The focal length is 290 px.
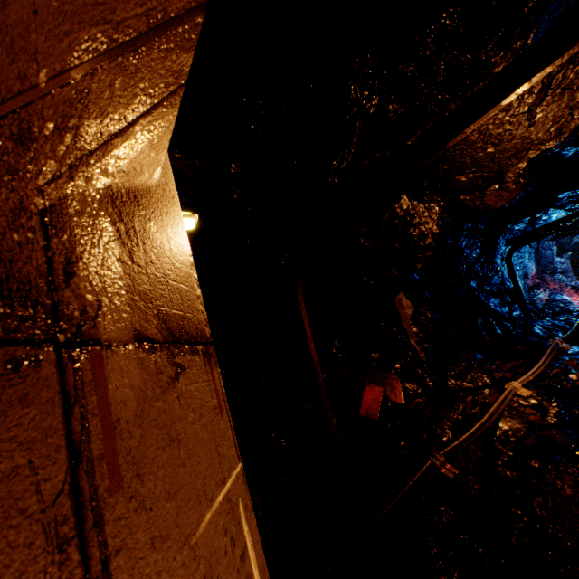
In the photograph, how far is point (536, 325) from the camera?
924 cm

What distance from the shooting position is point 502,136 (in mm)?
4957

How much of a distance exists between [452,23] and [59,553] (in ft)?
13.0

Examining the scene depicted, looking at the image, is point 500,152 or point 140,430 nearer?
point 140,430

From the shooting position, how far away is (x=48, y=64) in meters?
0.42

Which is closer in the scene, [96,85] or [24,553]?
[24,553]

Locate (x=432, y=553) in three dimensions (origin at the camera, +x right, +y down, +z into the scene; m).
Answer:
(1.28, 2.35, 2.58)

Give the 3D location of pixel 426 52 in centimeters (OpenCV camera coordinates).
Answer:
(130, -224, 274)

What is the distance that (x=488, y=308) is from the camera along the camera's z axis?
9656 millimetres

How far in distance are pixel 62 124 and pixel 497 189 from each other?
823cm

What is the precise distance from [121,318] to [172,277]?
41 cm

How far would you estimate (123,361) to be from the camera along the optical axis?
0.66 metres

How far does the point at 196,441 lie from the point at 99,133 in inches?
33.9

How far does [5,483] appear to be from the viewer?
14.4 inches

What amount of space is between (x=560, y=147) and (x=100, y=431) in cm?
851

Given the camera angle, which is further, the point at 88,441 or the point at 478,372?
the point at 478,372

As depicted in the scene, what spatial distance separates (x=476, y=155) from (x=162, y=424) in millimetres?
6535

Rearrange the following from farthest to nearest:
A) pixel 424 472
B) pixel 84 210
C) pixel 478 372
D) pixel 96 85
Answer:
pixel 478 372
pixel 424 472
pixel 84 210
pixel 96 85

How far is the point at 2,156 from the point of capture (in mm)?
447

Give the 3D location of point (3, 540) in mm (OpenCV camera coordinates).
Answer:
(-340, 299, 344)

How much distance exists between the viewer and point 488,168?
559 centimetres

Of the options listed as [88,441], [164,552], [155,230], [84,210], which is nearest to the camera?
[88,441]

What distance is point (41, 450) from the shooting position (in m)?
0.42
